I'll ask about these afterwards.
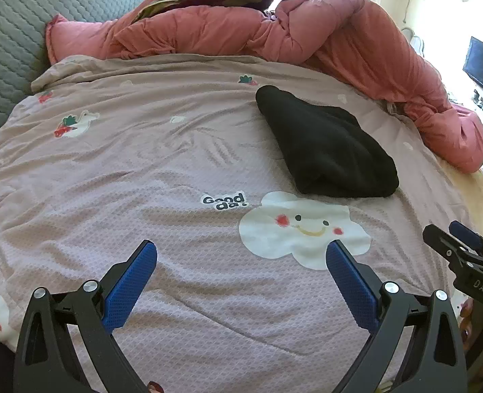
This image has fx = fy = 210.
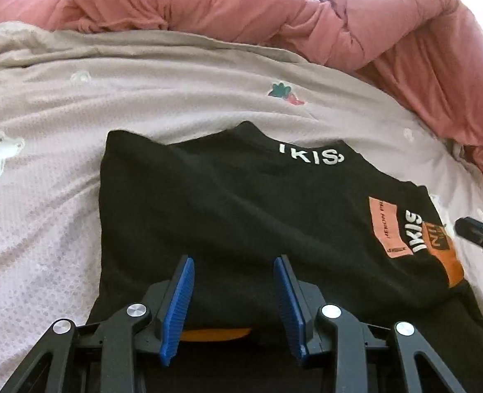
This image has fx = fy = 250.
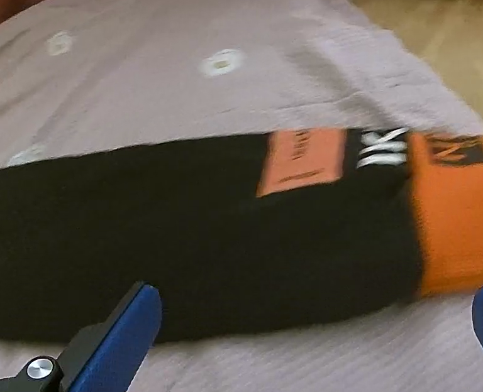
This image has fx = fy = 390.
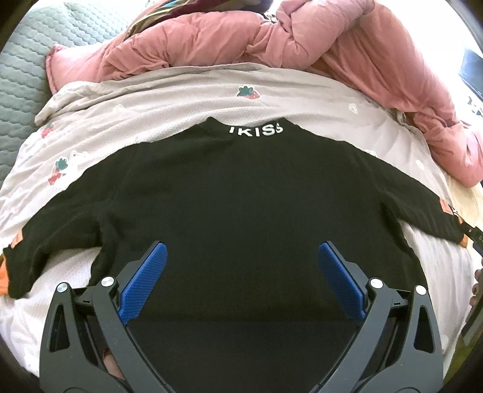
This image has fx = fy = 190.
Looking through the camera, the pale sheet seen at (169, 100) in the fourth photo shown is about 13.9 inches away.
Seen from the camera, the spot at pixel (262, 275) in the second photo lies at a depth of 5.6 inches.
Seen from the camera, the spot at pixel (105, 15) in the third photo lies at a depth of 15.7 inches.
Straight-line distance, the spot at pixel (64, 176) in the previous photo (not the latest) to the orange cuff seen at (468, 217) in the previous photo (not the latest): 10.0 inches.
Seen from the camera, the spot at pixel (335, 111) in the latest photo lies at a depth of 14.8 inches.
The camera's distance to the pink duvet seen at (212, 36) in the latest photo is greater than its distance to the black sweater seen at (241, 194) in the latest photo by 5.5 inches.
